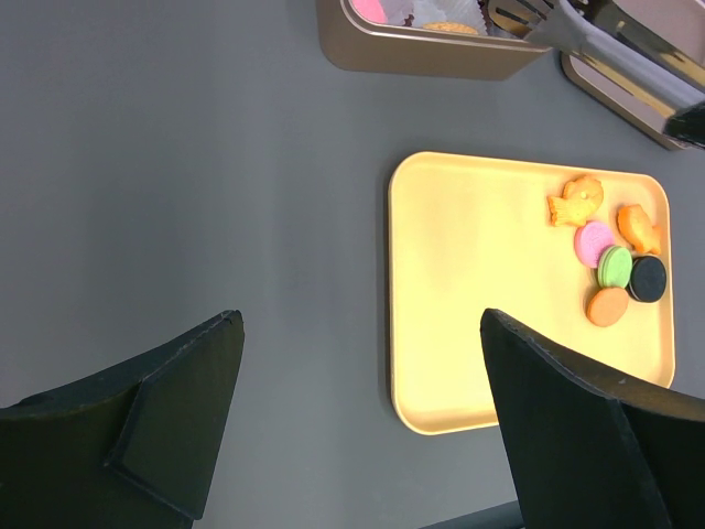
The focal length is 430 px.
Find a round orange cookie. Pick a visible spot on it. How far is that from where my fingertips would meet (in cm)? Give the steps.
Where the fingertips would meet: pixel (360, 320), depth ≈ 14.9 cm
Round orange cookie: pixel (608, 305), depth ≈ 39.7 cm
Forward = object depth − fingertip depth = 39.7 − 14.9 = 24.8 cm
Right of the fingertips ≈ 23.2 cm
Down from the fingertips ≈ 1.9 cm
Distance = √(forward² + right² + down²) = √(24.8² + 23.2² + 1.9²) = 34.0 cm
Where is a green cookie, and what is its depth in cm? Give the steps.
Location: (615, 261)
Edges: (614, 246), (614, 285)
Apparent span = 285 − 246 = 39 px
Actual span ≈ 3.7 cm
Depth = focal length × actual span ÷ apparent span = 430 × 3.7 ÷ 39 = 40.8 cm
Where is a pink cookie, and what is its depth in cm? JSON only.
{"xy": [593, 237], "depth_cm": 40.0}
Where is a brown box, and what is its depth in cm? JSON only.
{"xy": [360, 44], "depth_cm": 29.9}
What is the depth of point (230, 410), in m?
0.29
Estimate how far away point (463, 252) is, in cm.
35.9
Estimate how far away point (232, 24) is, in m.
0.30
